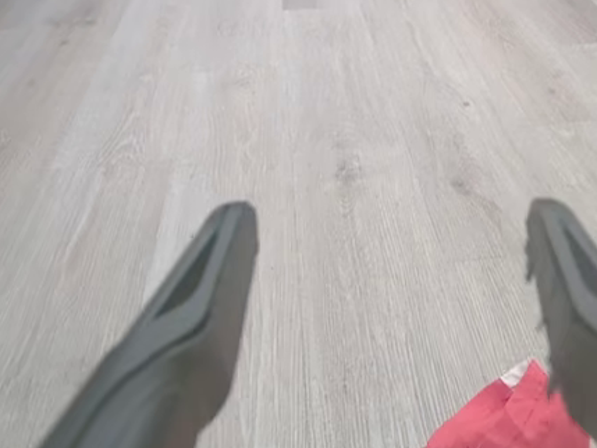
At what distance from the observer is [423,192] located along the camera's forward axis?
99.1cm

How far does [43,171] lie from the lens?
1144 millimetres

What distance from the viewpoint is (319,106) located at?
1230 millimetres

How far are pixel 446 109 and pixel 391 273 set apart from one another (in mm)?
434

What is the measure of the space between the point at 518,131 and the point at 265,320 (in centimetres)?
54.7

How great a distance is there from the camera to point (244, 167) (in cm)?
109.6

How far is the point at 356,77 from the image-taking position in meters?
1.308

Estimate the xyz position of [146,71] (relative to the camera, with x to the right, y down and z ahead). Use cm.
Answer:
(-30.5, -31.2, 140.9)

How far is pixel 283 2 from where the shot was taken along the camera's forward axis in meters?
1.672

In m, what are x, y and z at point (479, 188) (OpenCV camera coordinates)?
(0.266, -0.052, 0.986)

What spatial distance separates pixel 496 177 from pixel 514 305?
266mm

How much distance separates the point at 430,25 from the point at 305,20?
29.7cm

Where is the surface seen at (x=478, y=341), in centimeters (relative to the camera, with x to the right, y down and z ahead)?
(20.0, 13.2, 76.2)

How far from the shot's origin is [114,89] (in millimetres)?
1358

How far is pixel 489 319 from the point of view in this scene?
78.6cm

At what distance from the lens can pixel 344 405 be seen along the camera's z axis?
0.726 metres
